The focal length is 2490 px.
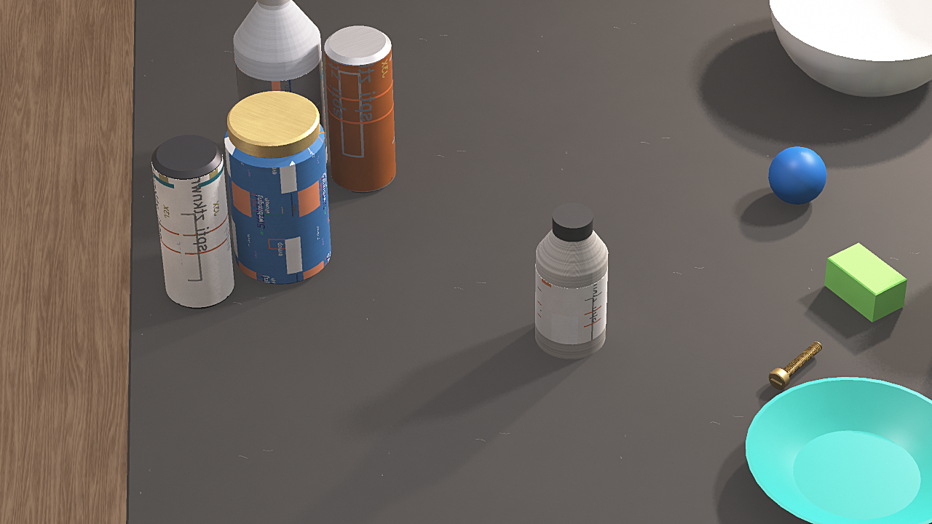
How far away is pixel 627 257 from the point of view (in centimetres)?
196.6

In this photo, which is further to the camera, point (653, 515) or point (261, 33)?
point (261, 33)

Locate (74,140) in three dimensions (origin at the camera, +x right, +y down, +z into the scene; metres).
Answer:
(-0.518, -0.161, 3.293)

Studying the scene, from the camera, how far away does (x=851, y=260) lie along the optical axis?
191.5cm

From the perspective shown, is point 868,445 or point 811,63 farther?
point 811,63

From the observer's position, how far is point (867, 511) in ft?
5.709

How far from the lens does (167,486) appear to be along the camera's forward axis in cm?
177.3

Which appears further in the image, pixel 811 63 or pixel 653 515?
pixel 811 63

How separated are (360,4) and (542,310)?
0.497 m

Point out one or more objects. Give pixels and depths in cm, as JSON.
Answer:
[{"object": "ball", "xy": [797, 175], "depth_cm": 198.4}, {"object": "block", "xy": [865, 282], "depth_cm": 189.4}]

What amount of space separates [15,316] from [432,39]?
3.276 ft

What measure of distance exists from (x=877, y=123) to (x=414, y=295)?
17.55 inches

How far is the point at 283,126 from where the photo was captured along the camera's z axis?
1.871 metres

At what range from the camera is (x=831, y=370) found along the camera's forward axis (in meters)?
1.861

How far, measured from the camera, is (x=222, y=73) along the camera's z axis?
2.166m

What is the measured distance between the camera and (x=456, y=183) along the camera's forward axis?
2042 millimetres

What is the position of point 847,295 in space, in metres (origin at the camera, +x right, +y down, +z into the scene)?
(0.293, 0.026, 1.916)

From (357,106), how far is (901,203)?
448mm
